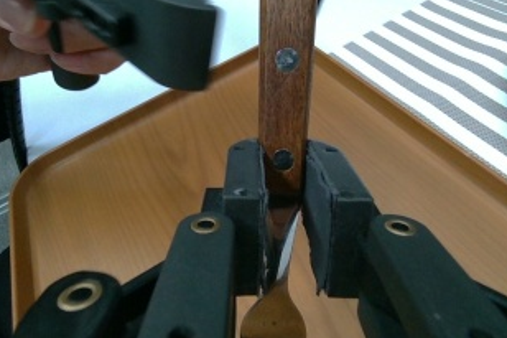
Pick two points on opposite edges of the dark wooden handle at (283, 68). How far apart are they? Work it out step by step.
Physical size: about 1.2 cm
Edges: (261, 68), (312, 69)
Size in the image = sqrt((312 - 261)^2 + (69 - 68)^2) = 51 px
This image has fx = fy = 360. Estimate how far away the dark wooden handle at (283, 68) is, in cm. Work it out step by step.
Distance = focal length * physical size / size in the image = 360 * 1.2 / 51 = 8.5 cm
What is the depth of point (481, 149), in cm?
22.3
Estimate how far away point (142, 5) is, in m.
0.076
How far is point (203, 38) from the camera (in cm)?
7.8
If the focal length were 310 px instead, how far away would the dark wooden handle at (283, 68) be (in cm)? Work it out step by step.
Distance = focal length * physical size / size in the image = 310 * 1.2 / 51 = 7.3 cm
